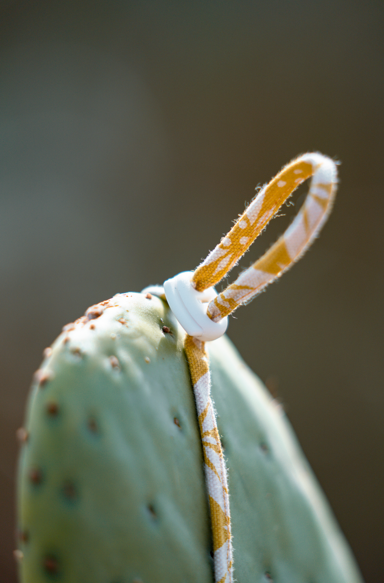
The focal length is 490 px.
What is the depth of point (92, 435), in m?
0.064
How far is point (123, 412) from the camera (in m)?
0.067
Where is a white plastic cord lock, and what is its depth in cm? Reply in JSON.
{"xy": [193, 307], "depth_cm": 7.9}
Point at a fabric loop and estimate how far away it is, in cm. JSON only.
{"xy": [256, 225], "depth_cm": 7.7}
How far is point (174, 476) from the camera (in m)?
0.073
